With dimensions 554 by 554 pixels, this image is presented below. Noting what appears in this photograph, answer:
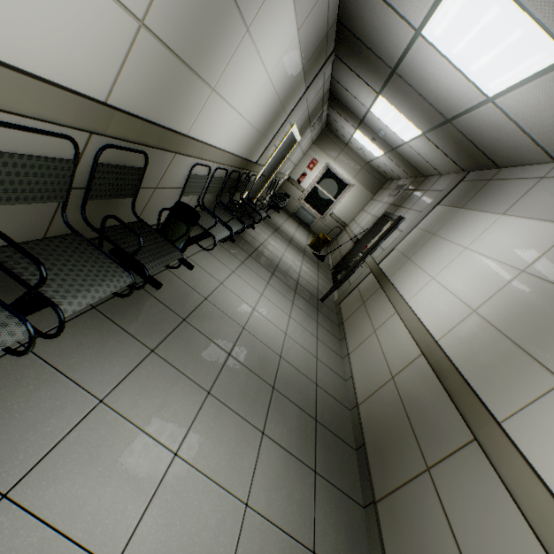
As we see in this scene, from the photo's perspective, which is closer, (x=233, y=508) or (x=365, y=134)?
(x=233, y=508)

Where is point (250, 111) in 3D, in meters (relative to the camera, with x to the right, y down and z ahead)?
(-0.32, -1.96, 3.34)

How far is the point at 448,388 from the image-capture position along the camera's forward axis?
7.24ft

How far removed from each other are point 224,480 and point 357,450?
149 cm

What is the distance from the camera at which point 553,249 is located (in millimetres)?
2324

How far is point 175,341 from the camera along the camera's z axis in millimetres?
2216

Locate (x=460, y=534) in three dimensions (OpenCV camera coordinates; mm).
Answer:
(1015, 1426, 1569)

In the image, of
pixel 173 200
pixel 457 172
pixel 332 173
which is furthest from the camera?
pixel 332 173

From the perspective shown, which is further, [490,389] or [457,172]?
[457,172]

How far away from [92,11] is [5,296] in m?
1.52

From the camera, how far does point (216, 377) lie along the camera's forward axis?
2.20 meters

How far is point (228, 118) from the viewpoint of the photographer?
298 centimetres

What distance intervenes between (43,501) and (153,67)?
2196 mm

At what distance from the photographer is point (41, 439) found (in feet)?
4.10

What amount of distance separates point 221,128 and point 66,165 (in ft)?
6.10

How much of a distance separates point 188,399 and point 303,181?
33.7 feet

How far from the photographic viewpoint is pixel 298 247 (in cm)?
794

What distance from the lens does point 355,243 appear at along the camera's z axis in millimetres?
8003

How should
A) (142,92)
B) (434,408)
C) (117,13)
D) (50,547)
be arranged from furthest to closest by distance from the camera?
(434,408)
(142,92)
(117,13)
(50,547)

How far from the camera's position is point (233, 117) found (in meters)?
3.06

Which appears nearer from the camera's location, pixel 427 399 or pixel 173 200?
pixel 427 399

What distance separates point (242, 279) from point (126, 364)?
87.2 inches

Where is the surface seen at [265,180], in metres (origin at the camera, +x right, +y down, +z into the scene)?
(-0.31, -2.45, 7.23)
